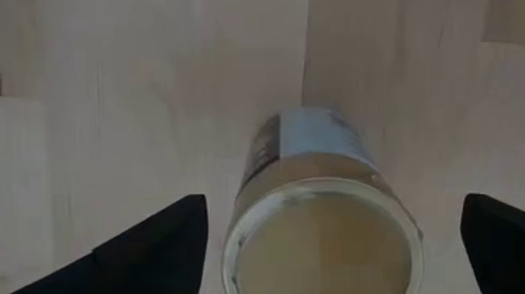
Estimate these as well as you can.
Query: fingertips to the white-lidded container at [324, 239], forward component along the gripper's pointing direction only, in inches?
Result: 0.5 in.
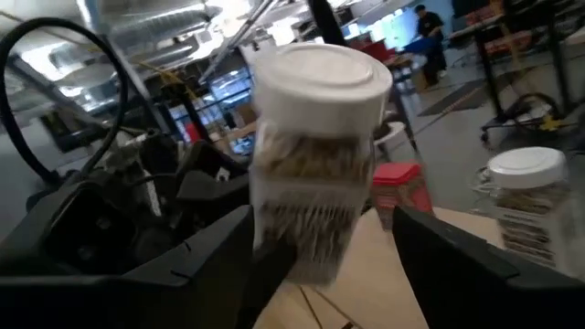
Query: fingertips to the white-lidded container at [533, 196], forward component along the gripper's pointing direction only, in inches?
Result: 3.8 in.
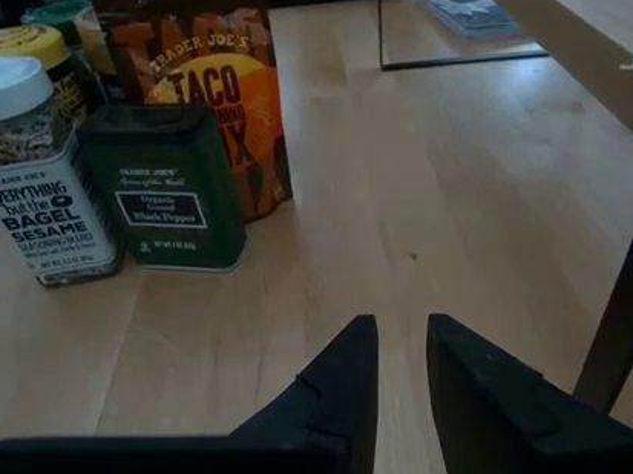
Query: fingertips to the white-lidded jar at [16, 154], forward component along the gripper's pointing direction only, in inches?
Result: 4.7 in.
